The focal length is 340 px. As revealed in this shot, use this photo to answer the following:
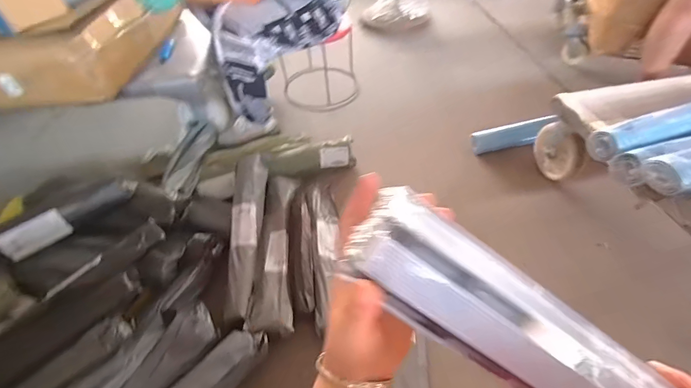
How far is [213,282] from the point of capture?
927 millimetres

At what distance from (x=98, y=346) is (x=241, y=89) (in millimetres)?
866

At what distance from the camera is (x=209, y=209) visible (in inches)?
43.03

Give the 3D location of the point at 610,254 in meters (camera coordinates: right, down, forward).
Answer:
(0.773, 0.178, 1.003)

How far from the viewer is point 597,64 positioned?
1.697 m

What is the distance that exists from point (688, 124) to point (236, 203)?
118.0 cm

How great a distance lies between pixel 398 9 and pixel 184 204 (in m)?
1.883

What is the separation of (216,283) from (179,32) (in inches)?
45.10

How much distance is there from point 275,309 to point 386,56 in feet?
5.594

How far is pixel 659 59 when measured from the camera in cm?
133.3

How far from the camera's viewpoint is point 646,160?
752mm

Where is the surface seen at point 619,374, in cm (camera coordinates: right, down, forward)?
(20.2, 13.3, 25.4)

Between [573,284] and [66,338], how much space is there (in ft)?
4.568

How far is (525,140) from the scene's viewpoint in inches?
51.12

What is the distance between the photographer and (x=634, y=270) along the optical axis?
96.4cm

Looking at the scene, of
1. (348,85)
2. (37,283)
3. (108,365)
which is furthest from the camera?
(348,85)

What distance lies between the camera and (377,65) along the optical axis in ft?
6.771

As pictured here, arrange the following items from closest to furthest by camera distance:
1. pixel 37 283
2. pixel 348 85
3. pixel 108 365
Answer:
pixel 108 365
pixel 37 283
pixel 348 85

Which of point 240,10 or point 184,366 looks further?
point 240,10

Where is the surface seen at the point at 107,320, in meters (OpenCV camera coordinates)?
(-0.510, 0.271, 0.739)

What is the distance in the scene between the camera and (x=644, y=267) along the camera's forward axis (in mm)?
952

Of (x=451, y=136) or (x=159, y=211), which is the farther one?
(x=451, y=136)
